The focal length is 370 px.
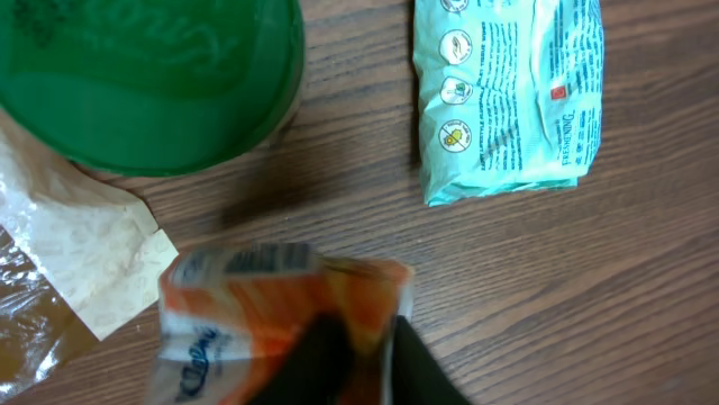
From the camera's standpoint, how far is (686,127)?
7.30 inches

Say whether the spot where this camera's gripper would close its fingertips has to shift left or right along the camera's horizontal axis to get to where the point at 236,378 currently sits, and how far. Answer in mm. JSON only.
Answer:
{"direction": "left", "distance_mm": 31}

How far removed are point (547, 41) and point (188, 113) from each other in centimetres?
13.9

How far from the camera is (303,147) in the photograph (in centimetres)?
16.6

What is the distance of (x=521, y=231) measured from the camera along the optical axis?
18.9 centimetres

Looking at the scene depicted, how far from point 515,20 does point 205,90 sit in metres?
0.12

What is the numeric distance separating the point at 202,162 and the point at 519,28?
130 millimetres

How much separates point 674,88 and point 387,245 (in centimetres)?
16.3

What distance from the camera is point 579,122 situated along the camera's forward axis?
0.14m

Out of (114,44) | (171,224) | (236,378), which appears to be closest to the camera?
(114,44)

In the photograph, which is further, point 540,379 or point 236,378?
point 540,379

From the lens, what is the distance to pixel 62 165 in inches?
5.77

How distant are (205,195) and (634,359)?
10.29 inches

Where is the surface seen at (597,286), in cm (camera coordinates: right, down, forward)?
(13.2, 4.6, 20.3)

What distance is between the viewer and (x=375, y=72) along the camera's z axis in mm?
161

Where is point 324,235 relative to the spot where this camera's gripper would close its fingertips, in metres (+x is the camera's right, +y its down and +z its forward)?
(-0.017, -0.018, 0.082)

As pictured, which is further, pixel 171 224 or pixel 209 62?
pixel 171 224

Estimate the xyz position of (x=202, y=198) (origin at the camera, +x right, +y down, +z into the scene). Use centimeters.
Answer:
(-7.2, -0.2, 16.6)

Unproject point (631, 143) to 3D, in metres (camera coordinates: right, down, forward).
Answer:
(0.138, -0.031, 0.184)

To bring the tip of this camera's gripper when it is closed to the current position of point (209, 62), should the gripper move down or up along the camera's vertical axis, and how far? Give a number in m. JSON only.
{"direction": "up", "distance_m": 0.064}

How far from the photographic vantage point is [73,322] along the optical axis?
0.15m

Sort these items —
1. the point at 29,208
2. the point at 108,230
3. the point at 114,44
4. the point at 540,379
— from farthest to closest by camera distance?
the point at 540,379
the point at 108,230
the point at 29,208
the point at 114,44

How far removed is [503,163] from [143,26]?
12.6 centimetres

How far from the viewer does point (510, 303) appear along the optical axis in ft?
0.65

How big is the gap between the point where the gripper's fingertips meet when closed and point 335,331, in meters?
0.01

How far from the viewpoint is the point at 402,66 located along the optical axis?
162 millimetres

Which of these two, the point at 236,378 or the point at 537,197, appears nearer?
the point at 236,378
